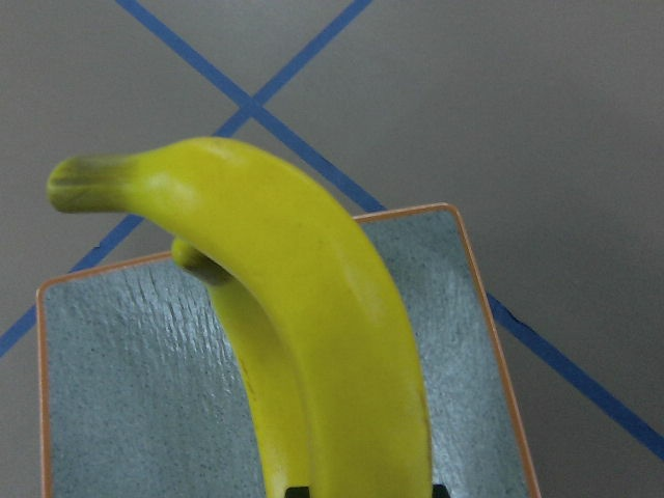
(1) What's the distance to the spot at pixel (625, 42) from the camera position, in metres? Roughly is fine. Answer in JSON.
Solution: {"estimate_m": 0.31}
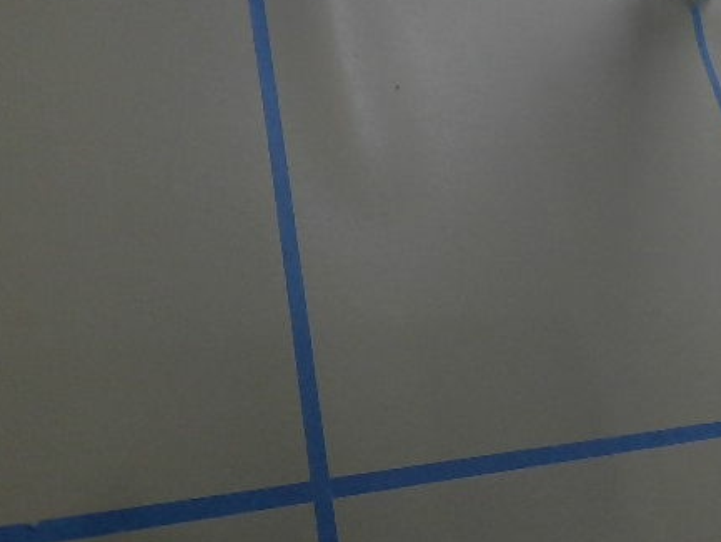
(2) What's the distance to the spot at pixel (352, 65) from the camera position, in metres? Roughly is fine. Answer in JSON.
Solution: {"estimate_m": 0.50}
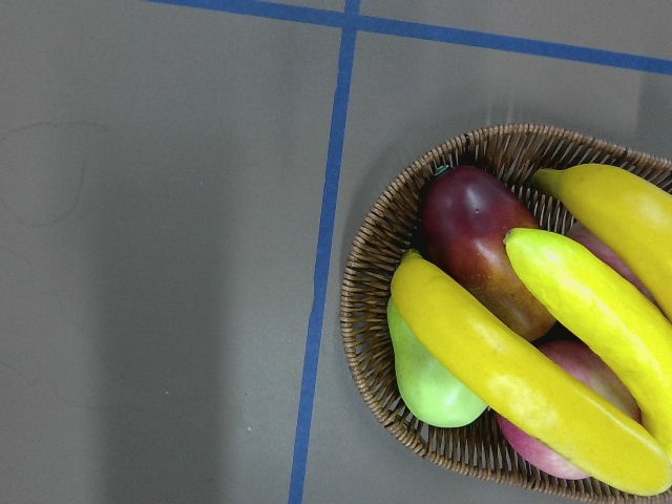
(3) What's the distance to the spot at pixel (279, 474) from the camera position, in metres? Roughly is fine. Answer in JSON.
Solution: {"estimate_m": 0.36}
